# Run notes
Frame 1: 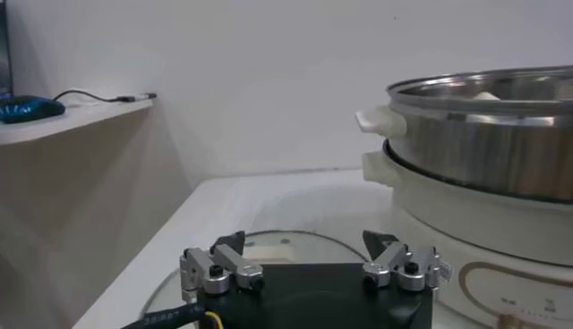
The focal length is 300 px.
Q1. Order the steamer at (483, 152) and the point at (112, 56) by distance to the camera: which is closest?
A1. the steamer at (483, 152)

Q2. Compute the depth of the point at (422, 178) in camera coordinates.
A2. 0.279 meters

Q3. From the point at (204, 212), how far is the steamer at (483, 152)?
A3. 0.492 meters

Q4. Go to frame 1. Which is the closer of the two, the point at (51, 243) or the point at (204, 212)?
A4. the point at (204, 212)

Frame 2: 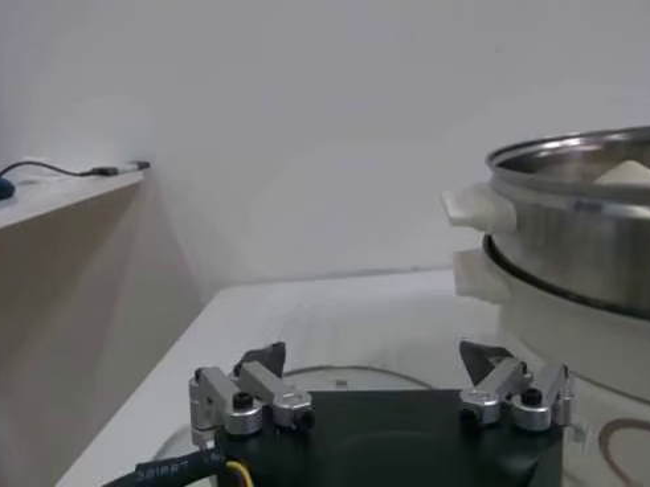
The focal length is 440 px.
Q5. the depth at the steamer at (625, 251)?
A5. 0.224 meters

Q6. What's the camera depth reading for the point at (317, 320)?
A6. 0.605 meters

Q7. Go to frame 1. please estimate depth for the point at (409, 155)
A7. 0.297 meters

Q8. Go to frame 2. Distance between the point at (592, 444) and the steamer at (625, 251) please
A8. 0.133 meters

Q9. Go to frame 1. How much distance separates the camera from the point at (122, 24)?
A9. 0.645 meters

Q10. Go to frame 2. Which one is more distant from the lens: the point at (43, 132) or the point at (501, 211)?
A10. the point at (43, 132)

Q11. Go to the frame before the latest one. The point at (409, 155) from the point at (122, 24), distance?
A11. 0.671 meters

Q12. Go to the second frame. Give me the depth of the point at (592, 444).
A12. 0.267 meters

